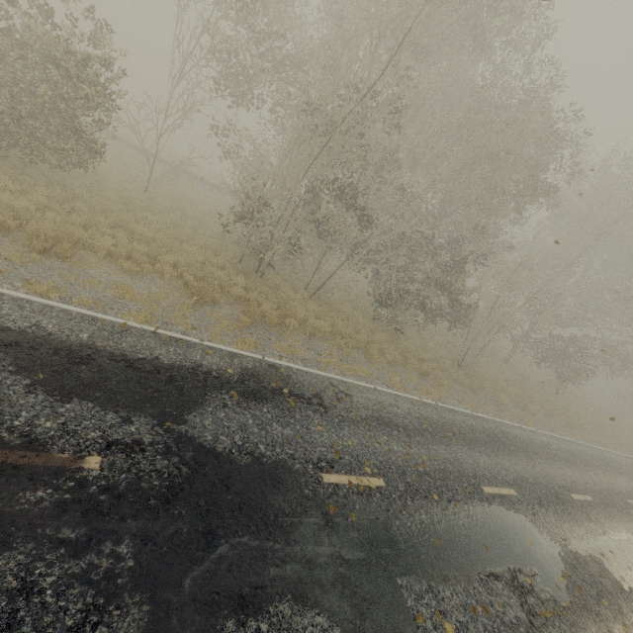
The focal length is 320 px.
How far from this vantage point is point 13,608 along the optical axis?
8.87 ft

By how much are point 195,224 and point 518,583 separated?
16855 mm

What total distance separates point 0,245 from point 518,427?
19.0 metres

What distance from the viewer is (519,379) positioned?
951 inches

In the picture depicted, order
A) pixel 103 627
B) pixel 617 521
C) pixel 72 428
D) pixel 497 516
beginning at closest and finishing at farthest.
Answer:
1. pixel 103 627
2. pixel 72 428
3. pixel 497 516
4. pixel 617 521

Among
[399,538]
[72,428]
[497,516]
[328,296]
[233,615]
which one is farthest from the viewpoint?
[328,296]

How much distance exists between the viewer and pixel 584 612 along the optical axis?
6.14 metres

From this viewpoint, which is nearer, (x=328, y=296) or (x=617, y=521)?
(x=617, y=521)

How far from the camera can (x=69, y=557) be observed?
10.3 feet

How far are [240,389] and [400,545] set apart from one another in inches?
159

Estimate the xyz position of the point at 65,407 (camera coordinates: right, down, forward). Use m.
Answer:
(-3.52, 1.28, 4.44)

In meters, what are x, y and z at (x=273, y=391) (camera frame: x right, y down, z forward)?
(-0.99, 1.72, 7.29)

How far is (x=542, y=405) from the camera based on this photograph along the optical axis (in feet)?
68.1

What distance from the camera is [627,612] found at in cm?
681

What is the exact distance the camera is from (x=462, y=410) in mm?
12516

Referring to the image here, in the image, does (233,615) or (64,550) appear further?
(233,615)

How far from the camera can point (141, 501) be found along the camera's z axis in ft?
12.8

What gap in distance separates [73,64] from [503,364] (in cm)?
2970

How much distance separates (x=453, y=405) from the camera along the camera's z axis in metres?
13.0

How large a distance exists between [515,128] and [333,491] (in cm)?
1390

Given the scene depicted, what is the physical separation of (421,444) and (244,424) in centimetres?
510

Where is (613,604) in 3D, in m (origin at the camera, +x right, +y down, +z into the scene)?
(6.39, 6.20, 6.80)

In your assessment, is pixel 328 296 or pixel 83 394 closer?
pixel 83 394
